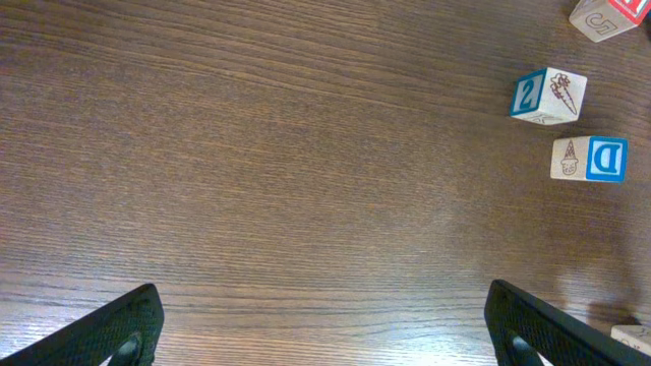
> What depth does the camera see the surface at (x=569, y=103) at?
The depth is 8.7 inches.
> Please tell me the depth of the surface at (x=515, y=210) as seen from the camera.
I'd estimate 10.0 inches.
> What's farther from the viewpoint: the surface at (x=573, y=128) or the surface at (x=162, y=45)?
The surface at (x=573, y=128) sits farther back.
> How far is the surface at (x=139, y=234) from the surface at (x=441, y=45)?
Best guess: 9.8 inches.
> Give me the depth of the surface at (x=441, y=45).
Close to 9.4 inches.
> How far away does the surface at (x=139, y=234) sit from the point where this was shot?
8.7 inches from the camera.
> the surface at (x=366, y=61) further than 20 inches from cam
Nope
